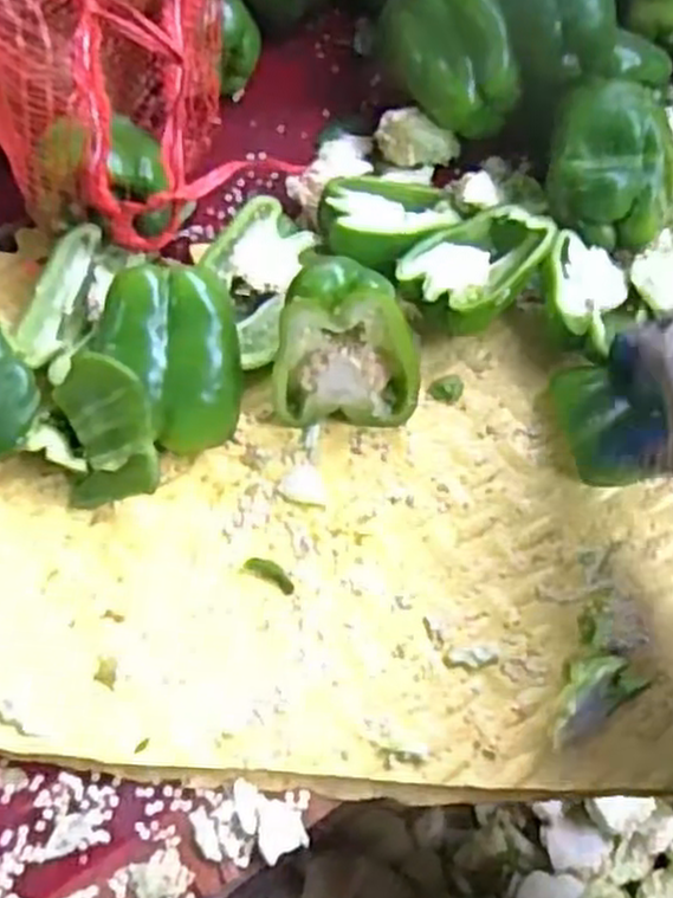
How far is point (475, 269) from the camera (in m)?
0.520
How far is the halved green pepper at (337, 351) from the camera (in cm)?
48.5
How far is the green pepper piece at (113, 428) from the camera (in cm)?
47.4
